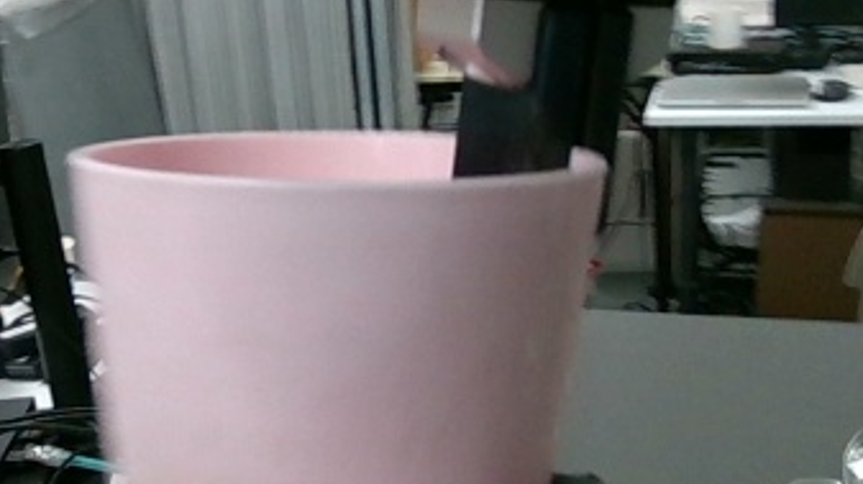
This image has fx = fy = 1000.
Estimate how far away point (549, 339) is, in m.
0.128
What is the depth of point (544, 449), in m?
0.136
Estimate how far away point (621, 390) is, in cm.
100.1
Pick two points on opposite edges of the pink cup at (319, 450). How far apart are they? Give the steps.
True size ≈ 6.0 cm
Edges: (113, 450), (554, 450)
Size in pixels = 554 − 113 = 441 px
